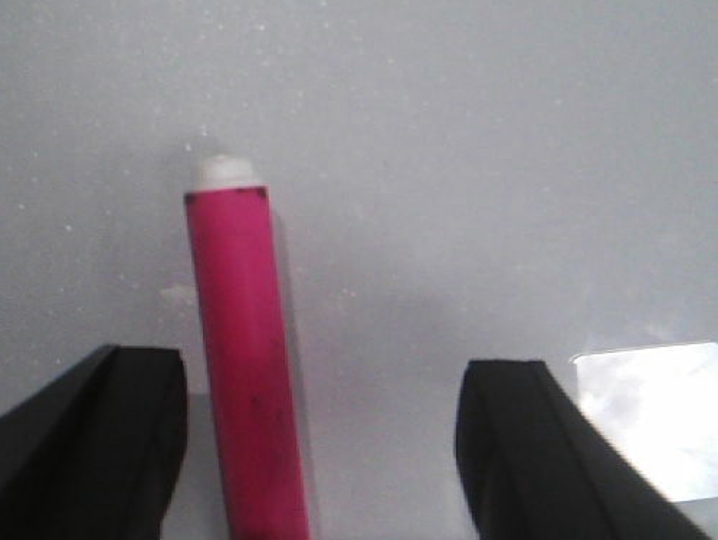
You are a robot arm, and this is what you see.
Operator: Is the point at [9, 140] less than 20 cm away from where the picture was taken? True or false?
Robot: True
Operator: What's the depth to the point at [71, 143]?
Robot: 14.0 cm
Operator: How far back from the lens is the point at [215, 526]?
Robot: 14.7 cm
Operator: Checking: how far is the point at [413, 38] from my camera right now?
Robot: 14.1 cm
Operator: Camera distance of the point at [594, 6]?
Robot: 14.3 cm
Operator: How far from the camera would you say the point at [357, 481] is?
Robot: 14.7 cm
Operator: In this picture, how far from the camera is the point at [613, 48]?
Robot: 14.3 cm
